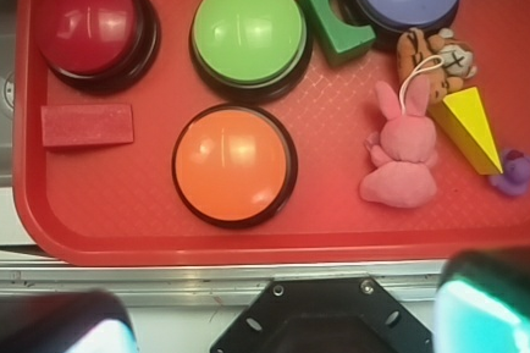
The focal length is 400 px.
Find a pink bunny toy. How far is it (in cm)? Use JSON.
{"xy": [399, 150], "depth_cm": 25.9}
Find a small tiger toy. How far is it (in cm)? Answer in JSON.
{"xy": [437, 59], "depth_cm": 26.3}
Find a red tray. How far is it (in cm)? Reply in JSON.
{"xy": [323, 220], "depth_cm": 29.1}
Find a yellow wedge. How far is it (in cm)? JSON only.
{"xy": [469, 128], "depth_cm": 26.3}
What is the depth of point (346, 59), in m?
0.283
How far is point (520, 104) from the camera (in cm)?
29.7
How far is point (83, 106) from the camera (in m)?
0.282
